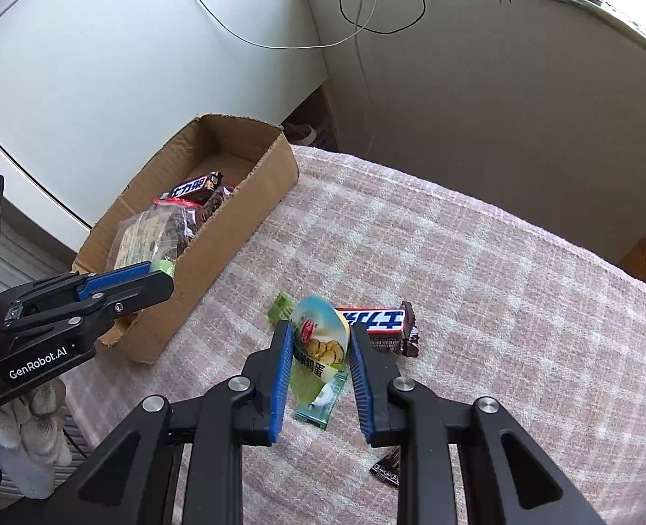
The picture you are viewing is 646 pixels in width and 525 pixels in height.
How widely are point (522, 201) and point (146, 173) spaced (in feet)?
2.561

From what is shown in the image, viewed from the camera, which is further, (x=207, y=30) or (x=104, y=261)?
(x=207, y=30)

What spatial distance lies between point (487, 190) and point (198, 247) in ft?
2.252

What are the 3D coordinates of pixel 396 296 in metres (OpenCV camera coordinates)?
(0.057, 0.027, 0.216)

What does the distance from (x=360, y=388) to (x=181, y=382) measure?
20.4 cm

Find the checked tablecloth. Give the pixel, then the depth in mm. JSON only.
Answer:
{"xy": [475, 290], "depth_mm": 202}

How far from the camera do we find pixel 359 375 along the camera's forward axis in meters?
0.087

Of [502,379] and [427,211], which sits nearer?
[502,379]

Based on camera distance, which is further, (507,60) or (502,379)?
(507,60)

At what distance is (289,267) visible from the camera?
0.248m

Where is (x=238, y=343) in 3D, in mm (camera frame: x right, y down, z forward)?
(-71, 69, 226)

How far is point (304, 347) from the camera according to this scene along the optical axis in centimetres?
10.9

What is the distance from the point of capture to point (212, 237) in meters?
0.220

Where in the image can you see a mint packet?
(321, 400)

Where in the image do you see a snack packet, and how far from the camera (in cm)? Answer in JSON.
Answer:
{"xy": [321, 335], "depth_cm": 10.7}

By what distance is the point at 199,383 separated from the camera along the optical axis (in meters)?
0.212

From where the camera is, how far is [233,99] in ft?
1.419

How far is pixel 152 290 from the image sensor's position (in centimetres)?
14.2

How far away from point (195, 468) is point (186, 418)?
2.4 cm

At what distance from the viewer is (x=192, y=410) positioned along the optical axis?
0.069 metres
